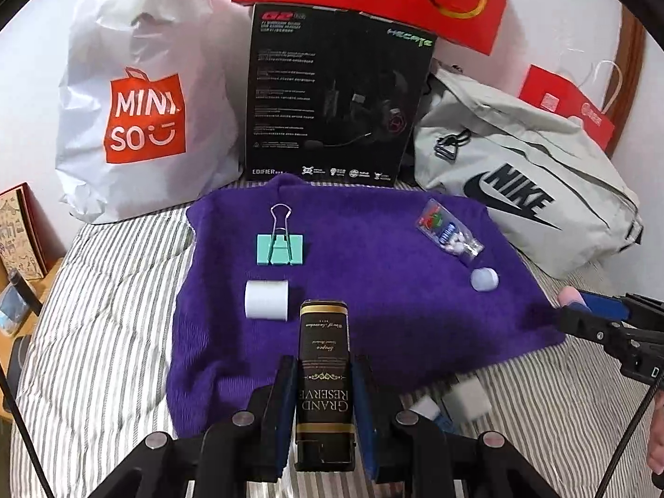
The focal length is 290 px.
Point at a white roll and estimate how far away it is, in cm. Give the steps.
Pixel: (266, 299)
Edges: (244, 299), (288, 300)
Span in pixels = √((288 - 244)² + (300 - 299)²) = 44 px
Physical span ≈ 3.1 cm
Distance = focal length × physical span / span in pixels = 290 × 3.1 / 44 = 20.4 cm
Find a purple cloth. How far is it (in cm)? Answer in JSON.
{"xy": [374, 265], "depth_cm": 27.4}
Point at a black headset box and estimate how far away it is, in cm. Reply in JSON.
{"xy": [332, 96], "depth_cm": 27.4}
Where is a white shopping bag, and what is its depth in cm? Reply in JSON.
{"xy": [144, 101], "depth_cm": 17.2}
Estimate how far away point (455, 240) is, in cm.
28.5
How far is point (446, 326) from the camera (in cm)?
23.8
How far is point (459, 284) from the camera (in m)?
0.27
